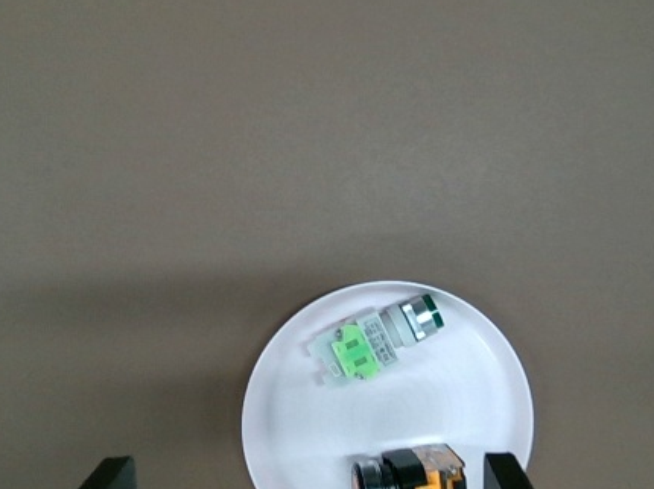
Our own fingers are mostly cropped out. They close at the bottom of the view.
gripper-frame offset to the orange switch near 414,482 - 0.052 metres to the right, 0.100 metres down, 0.178 metres forward
